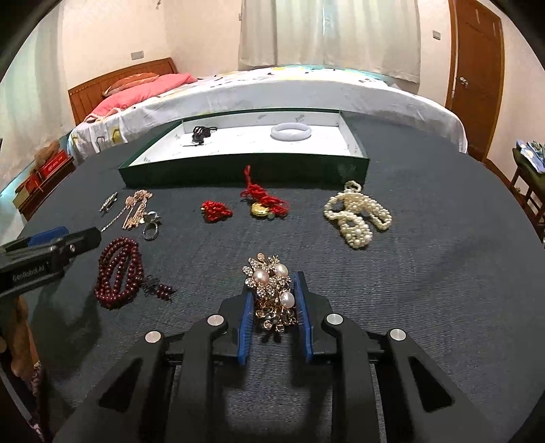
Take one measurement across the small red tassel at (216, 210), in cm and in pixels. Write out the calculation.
Real size ≈ 1.9 cm
Opposite edges: (213, 201), (220, 220)
Size in the image = sqrt((220 - 213)^2 + (220 - 201)^2) = 20 px
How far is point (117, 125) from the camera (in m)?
0.674
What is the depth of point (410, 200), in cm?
19.2
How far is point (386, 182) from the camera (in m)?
0.216
